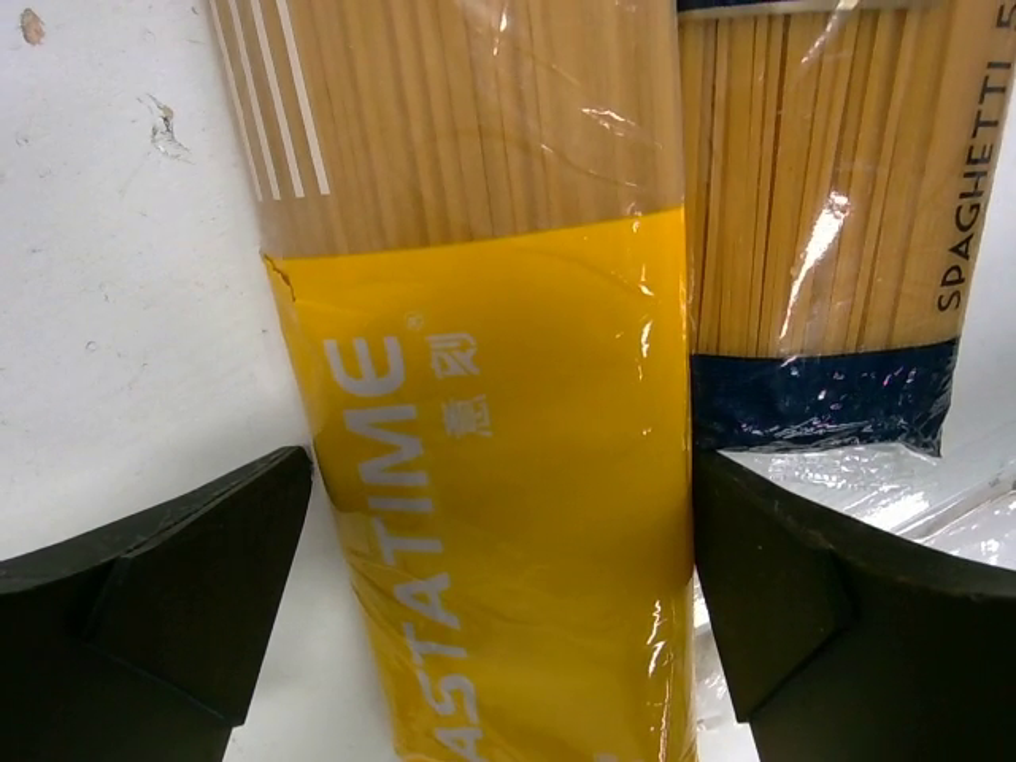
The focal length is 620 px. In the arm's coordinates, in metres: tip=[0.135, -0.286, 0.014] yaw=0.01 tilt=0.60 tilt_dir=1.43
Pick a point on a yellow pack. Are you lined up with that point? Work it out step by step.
Yellow pack: at (496, 384)
Where the gripper would land, going straight down: (488, 457)
Offset right in the picture ≈ -0.001 m
Offset up in the picture ≈ 0.027 m
Picture right, in the arm's axes = (cos(yaw), sin(yaw)) = (cos(0.01), sin(0.01)) = (1.000, 0.010)
Picture up, in the arm's axes = (-sin(yaw), cos(yaw)) = (-0.010, 1.000)
Move = offset right × picture right + offset up × picture up = -0.001 × (1.000, 0.010) + 0.027 × (-0.010, 1.000) = (-0.001, 0.027) m
New position = tip + move = (0.135, -0.286) + (-0.001, 0.027) = (0.134, -0.259) m
Length of the move = √((-0.001)² + 0.027²) = 0.027 m
Lined up (within 0.02 m)? 0.027 ≥ 0.02, so no
